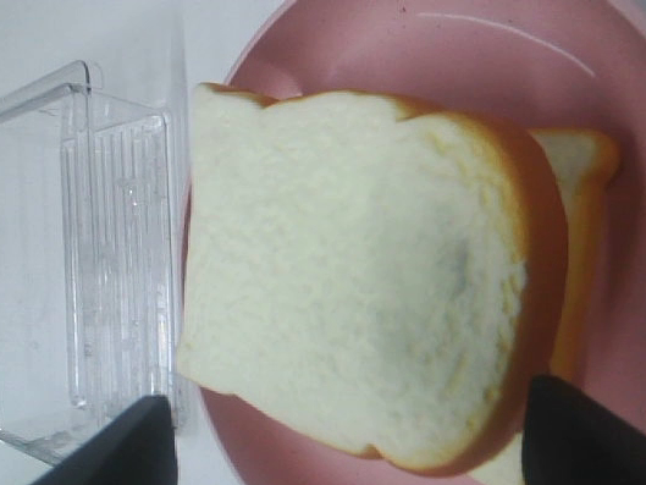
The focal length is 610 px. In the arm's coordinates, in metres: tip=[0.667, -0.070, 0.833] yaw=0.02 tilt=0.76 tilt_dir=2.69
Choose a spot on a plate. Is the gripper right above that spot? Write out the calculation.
Plate: pixel (545, 61)
Spot straight below the gripper: (432, 394)
Offset right in the picture: about 0.009 m
Offset up in the picture: about 0.088 m
Picture right, in the arm's axes = (cos(yaw), sin(yaw)) = (cos(0.02), sin(0.02)) = (1.000, 0.020)
Picture up, in the arm's axes = (-sin(yaw), cos(yaw)) = (-0.020, 1.000)
Move = offset right * picture right + offset up * picture up = 0.009 * (1.000, 0.020) + 0.088 * (-0.020, 1.000) = (0.007, 0.088) m
New position = tip + move = (0.667, -0.070) + (0.007, 0.088) = (0.674, 0.018) m
Length of the move = sqrt(0.007^2 + 0.088^2) = 0.088 m
Lined up (within 0.02 m)? 0.088 >= 0.02, so no
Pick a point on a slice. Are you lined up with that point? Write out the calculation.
Slice: pixel (379, 243)
Spot straight below the gripper: (432, 394)
Offset right in the picture: about -0.016 m
Offset up in the picture: about 0.036 m
Picture right, in the arm's axes = (cos(yaw), sin(yaw)) = (cos(0.02), sin(0.02)) = (1.000, 0.020)
Picture up, in the arm's axes = (-sin(yaw), cos(yaw)) = (-0.020, 1.000)
Move = offset right * picture right + offset up * picture up = -0.016 * (1.000, 0.020) + 0.036 * (-0.020, 1.000) = (-0.017, 0.036) m
New position = tip + move = (0.667, -0.070) + (-0.017, 0.036) = (0.650, -0.034) m
Length of the move = sqrt((-0.017)^2 + 0.036^2) = 0.040 m
Lined up (within 0.02 m)? 0.040 >= 0.02, so no
